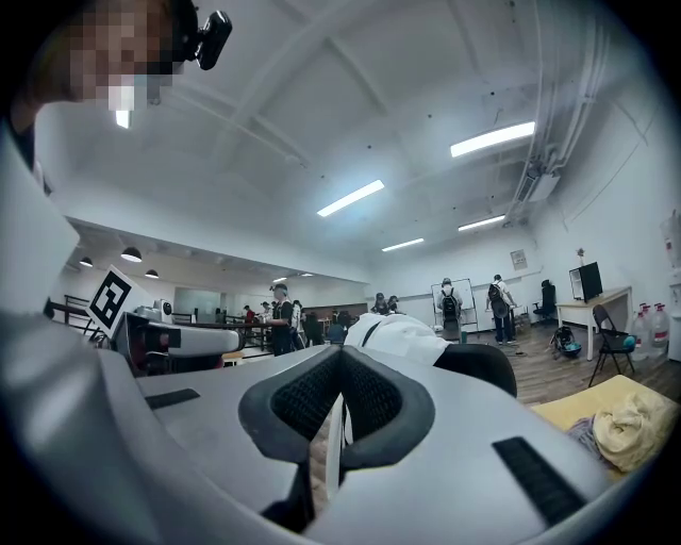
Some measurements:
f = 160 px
the surface at (355, 157) depth (from camera) (meters) ... 2.59
lens-to-surface at (416, 308) distance (meters) ... 4.92
depth at the surface at (441, 331) (meters) ... 2.07
the surface at (475, 312) distance from lens (meters) ... 3.81
3D distance between the surface at (222, 279) and the surface at (339, 127) (meters) ... 5.57
